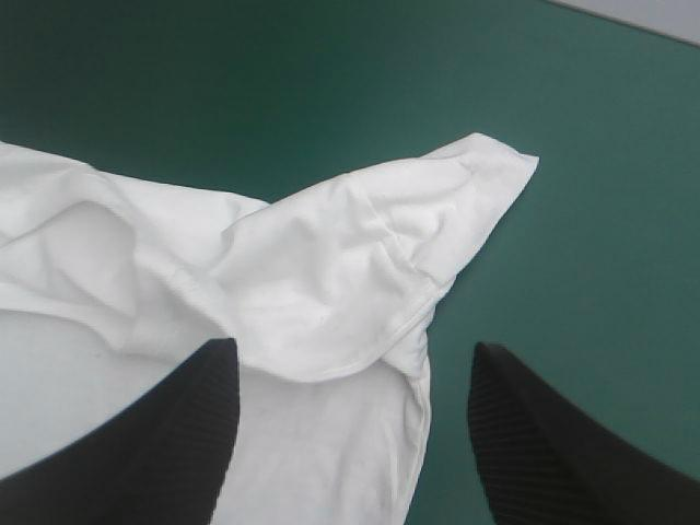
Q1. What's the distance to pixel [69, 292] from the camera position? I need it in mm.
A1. 331 mm

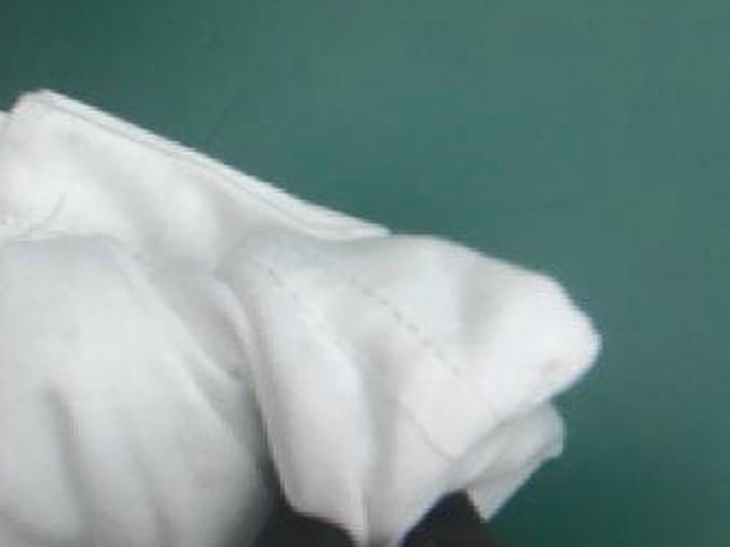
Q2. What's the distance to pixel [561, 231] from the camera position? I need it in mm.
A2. 152 mm

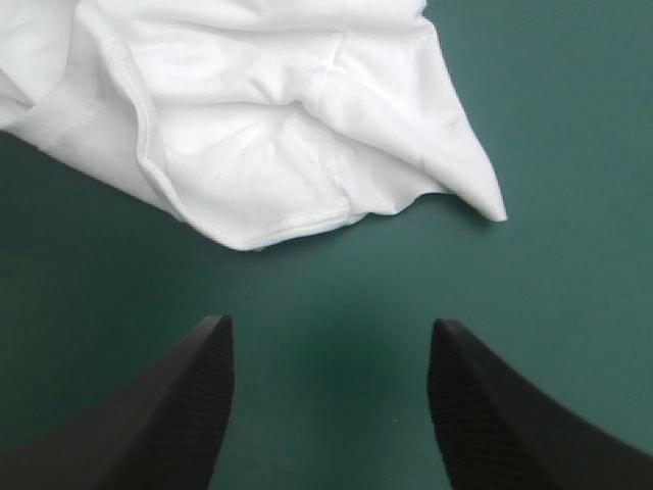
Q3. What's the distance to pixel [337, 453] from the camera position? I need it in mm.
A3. 251 mm

